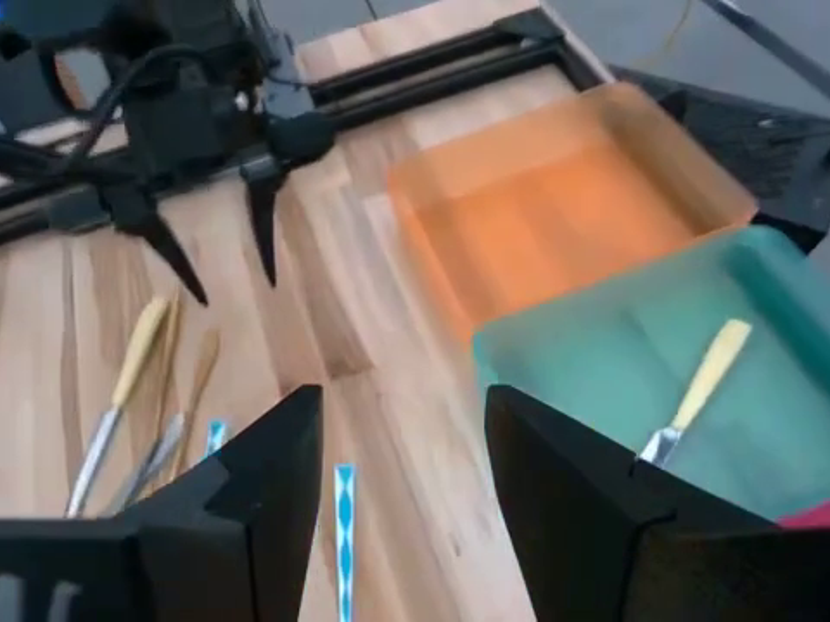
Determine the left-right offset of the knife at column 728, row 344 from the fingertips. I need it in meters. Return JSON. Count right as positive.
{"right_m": 0.287}
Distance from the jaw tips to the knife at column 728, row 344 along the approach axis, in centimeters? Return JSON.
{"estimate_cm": 30.9}
